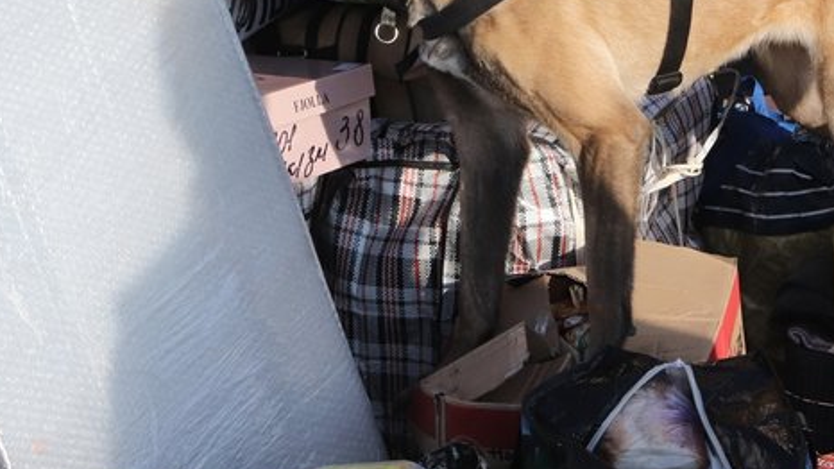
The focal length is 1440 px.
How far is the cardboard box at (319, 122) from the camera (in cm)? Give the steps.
Opposite edges: (305, 59), (305, 187)
Real span ≈ 30.1 cm
Apparent span = 187 - 59 = 128 px
Depth = focal length × real span / apparent span = 1440 × 30.1 / 128 = 338.6 cm
